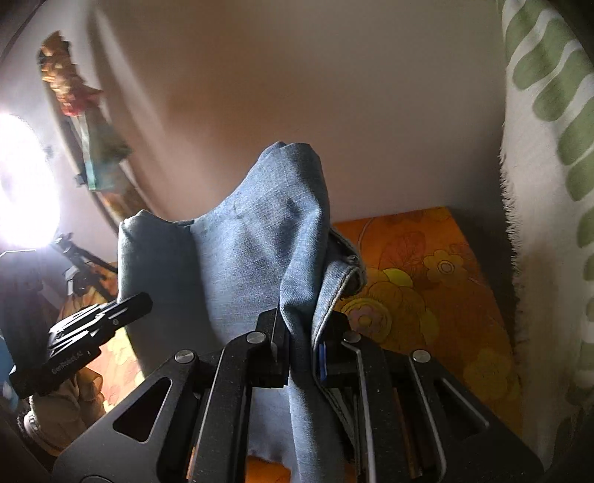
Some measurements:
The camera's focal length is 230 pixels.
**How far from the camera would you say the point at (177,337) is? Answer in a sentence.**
The point at (177,337) sits 15.7 cm from the camera.

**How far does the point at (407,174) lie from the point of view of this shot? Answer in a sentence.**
The point at (407,174) appears at a camera distance of 26.8 cm.

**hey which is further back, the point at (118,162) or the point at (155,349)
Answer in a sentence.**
Between the point at (118,162) and the point at (155,349), the object deeper in the scene is the point at (118,162).

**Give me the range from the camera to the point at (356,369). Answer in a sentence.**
The photo places the point at (356,369) at a depth of 6.7 cm.

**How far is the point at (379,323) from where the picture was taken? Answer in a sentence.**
The estimated depth of the point at (379,323) from the camera is 23.4 cm.

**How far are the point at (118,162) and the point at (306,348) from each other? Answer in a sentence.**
distance from the point at (118,162) to the point at (306,348) is roughly 30.3 cm

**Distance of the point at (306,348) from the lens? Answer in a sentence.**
The point at (306,348) appears at a camera distance of 8.7 cm.

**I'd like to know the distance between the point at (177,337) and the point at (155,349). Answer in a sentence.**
A string stretched from the point at (177,337) to the point at (155,349) would measure 2.4 cm.

